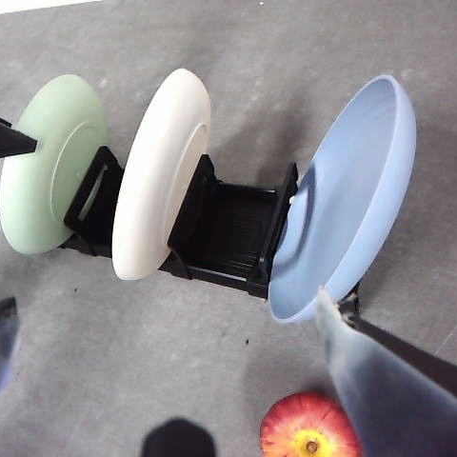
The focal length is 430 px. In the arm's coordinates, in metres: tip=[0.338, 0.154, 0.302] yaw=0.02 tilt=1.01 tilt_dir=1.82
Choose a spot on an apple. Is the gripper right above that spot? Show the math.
Apple: at (305, 424)
Where the gripper would land: (277, 429)
Error right in the picture: about 0.019 m
Error up in the picture: about 0.003 m
Picture right, in the arm's axes = (cos(yaw), sin(yaw)) = (cos(0.02), sin(0.02)) = (1.000, 0.020)
Picture up, in the arm's axes = (-sin(yaw), cos(yaw)) = (-0.020, 1.000)
Move = error right * picture right + error up * picture up = 0.019 * (1.000, 0.020) + 0.003 * (-0.020, 1.000) = (0.019, 0.003) m
Goal = tip + move = (0.338, 0.154) + (0.019, 0.003) = (0.357, 0.157) m
Distance to move = sqrt(0.019^2 + 0.003^2) = 0.019 m
Lined up (within 0.02 m)? 0.019 < 0.02, so yes
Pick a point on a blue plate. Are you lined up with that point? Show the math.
Blue plate: at (347, 200)
Where the gripper would land: (277, 429)
Error right in the picture: about 0.083 m
Error up in the picture: about 0.164 m
Picture right, in the arm's axes = (cos(yaw), sin(yaw)) = (cos(0.02), sin(0.02)) = (1.000, 0.020)
Picture up, in the arm's axes = (-sin(yaw), cos(yaw)) = (-0.020, 1.000)
Move = error right * picture right + error up * picture up = 0.083 * (1.000, 0.020) + 0.164 * (-0.020, 1.000) = (0.080, 0.166) m
Goal = tip + move = (0.338, 0.154) + (0.080, 0.166) = (0.418, 0.320) m
Distance to move = sqrt(0.080^2 + 0.166^2) = 0.184 m
Lined up (within 0.02 m)? 0.184 >= 0.02, so no
